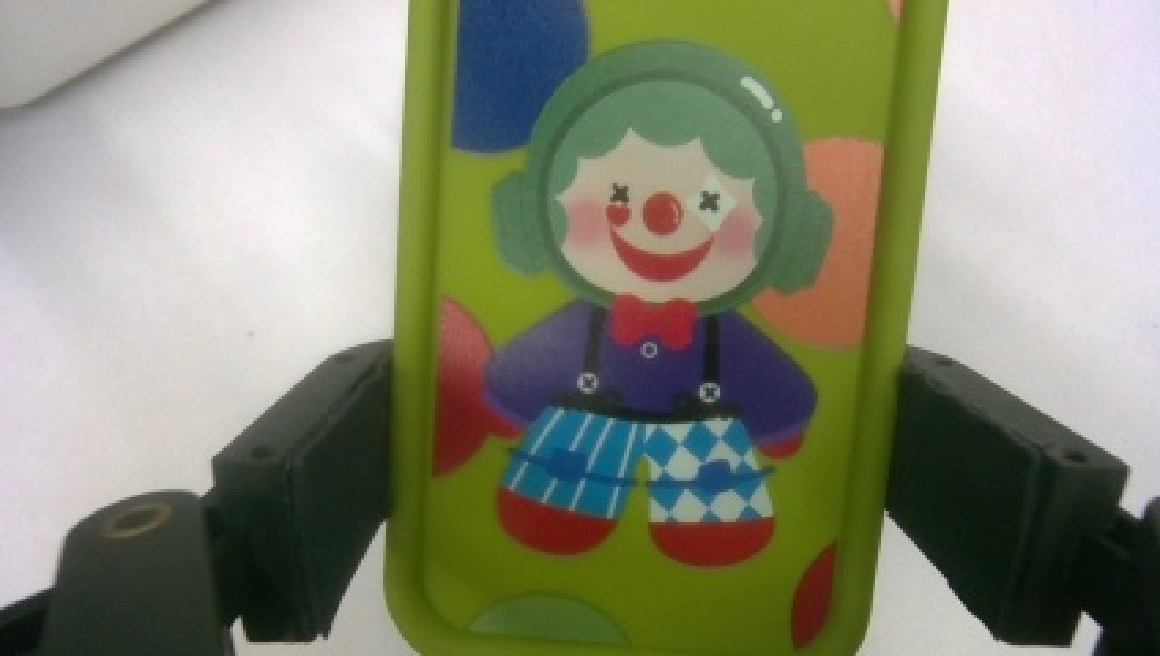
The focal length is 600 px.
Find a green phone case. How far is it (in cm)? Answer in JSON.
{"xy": [666, 146], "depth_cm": 7.7}
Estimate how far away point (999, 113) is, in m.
0.203
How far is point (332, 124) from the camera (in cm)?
20.9
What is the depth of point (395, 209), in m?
0.197
